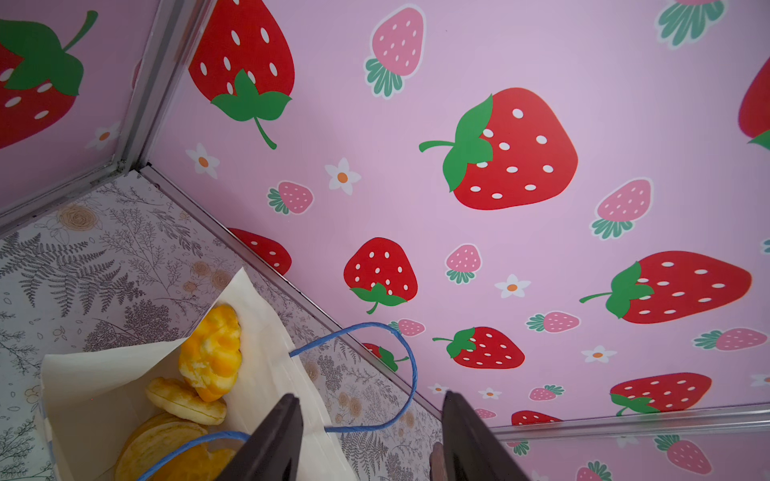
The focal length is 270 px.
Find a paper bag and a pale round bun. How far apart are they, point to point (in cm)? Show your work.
Paper bag: pixel (97, 405), depth ~ 34.2 cm
Pale round bun: pixel (169, 393), depth ~ 33.3 cm
Offset across the image ~ 10.1 cm
Depth offset = 34.2 - 33.3 = 0.9 cm
Distance = sqrt(offset across the image**2 + depth offset**2) = sqrt(10.1**2 + 0.9**2) = 10.1 cm
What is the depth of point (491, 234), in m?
0.459
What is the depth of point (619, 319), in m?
0.506
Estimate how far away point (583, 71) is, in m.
0.310
